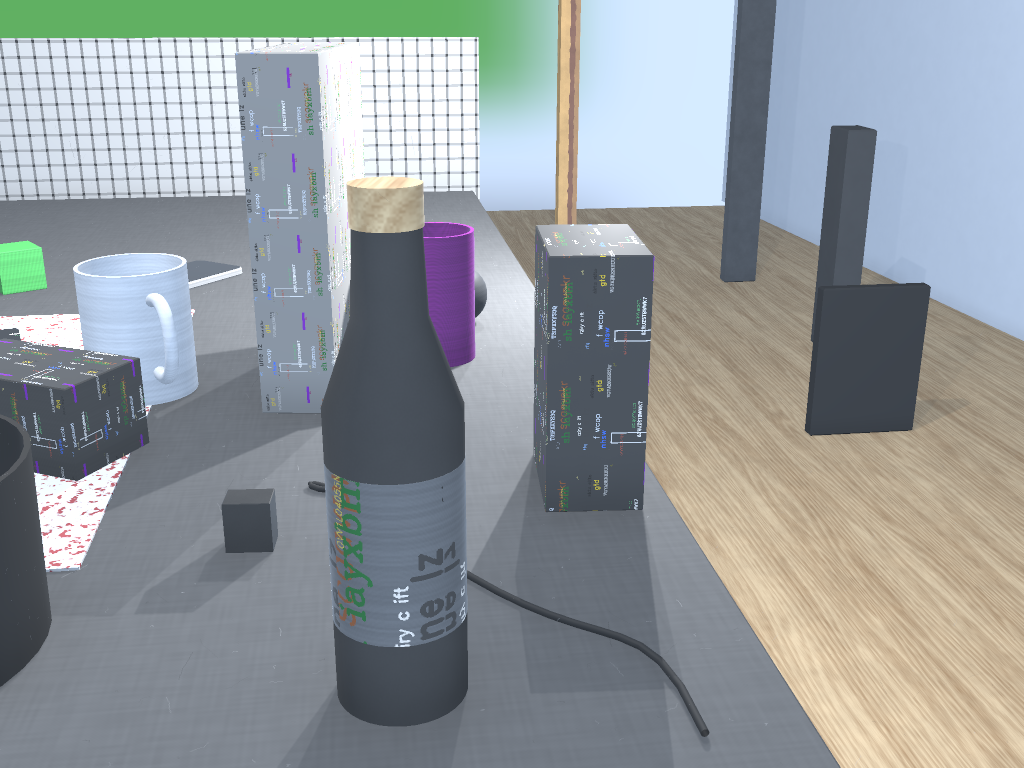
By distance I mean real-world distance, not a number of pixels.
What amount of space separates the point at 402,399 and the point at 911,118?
3844mm

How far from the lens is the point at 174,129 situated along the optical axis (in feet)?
5.642

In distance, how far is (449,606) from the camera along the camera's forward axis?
47.4 centimetres

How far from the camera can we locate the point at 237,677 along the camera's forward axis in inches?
20.31

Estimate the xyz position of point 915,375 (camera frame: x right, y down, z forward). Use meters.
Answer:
(0.948, -0.020, 2.601)

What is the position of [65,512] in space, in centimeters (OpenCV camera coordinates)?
(-27.3, 7.9, 67.7)

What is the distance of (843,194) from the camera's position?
307.3cm

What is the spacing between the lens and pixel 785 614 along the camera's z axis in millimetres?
1860

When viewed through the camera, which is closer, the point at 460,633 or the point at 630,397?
the point at 460,633

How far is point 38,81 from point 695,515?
1.409 metres

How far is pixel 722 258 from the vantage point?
4.032 m

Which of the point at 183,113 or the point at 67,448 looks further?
the point at 183,113

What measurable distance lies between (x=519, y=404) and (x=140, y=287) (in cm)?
29.8

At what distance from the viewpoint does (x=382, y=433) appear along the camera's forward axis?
436 mm

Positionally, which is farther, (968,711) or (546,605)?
(968,711)

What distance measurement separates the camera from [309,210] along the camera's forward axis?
2.595 feet

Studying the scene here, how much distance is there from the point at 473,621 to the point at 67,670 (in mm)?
195

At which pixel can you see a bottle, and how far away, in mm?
(395, 476), 442 mm
